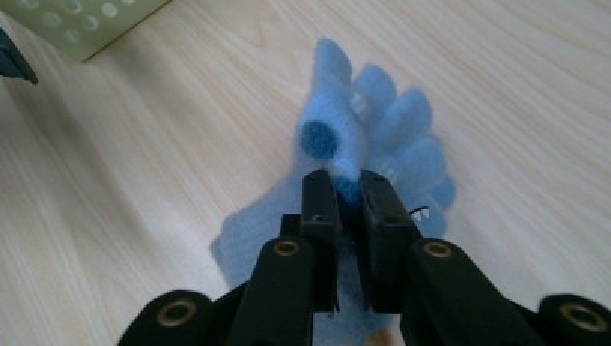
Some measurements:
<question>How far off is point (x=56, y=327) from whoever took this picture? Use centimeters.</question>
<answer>19.0 centimeters</answer>
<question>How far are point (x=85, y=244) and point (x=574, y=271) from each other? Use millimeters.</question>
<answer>273 millimeters</answer>
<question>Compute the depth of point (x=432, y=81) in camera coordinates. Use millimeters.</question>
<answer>199 millimeters</answer>
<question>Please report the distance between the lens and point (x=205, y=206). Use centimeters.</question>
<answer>19.8 centimeters</answer>
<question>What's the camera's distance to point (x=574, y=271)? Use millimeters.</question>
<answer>160 millimeters</answer>
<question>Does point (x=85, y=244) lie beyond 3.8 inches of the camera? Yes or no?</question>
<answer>Yes</answer>
